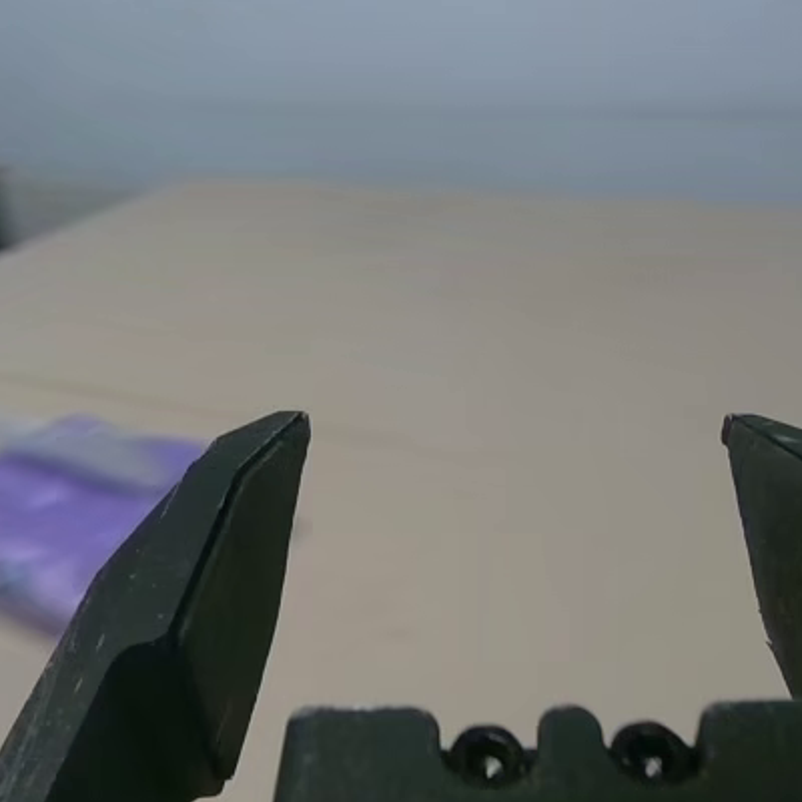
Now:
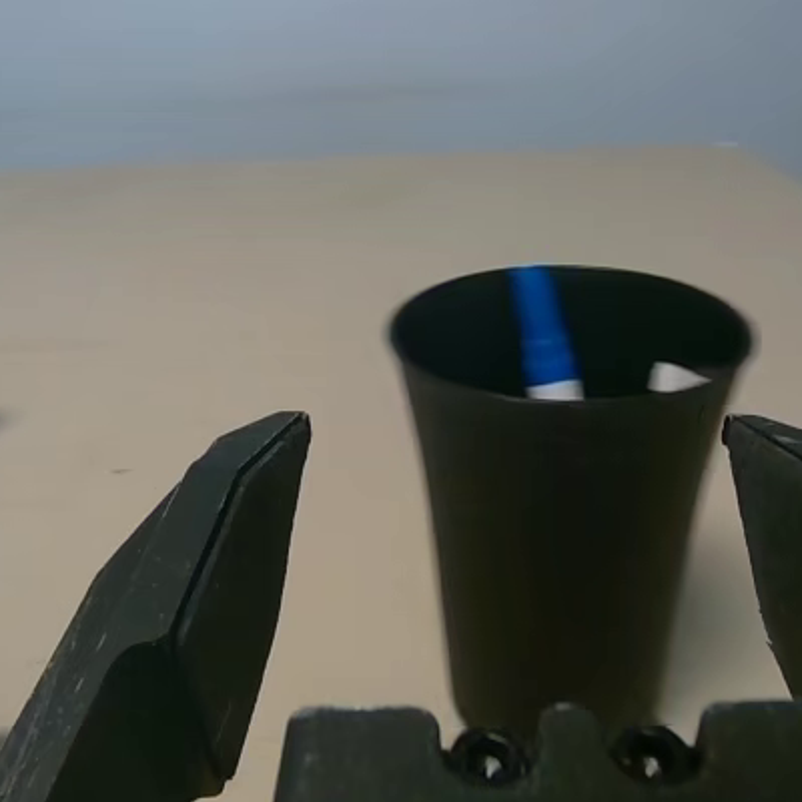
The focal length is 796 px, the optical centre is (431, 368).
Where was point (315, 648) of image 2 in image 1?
out of view
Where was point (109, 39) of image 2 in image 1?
[436, 47]
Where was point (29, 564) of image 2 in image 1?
hidden
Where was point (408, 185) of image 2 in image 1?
[722, 248]
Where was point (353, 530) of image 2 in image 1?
hidden
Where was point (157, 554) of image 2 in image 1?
on the gripper
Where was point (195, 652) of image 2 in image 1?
on the gripper
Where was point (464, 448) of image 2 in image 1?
out of view
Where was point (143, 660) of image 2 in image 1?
on the gripper
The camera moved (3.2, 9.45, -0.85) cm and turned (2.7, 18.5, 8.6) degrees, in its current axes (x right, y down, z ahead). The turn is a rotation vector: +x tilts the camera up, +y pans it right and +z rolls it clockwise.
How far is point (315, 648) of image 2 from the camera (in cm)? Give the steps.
In image 1: out of view, so can't triangulate
Depth ~ 24.7 cm
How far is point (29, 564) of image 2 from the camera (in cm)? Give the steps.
In image 1: hidden, so can't triangulate
Depth ~ 29.0 cm
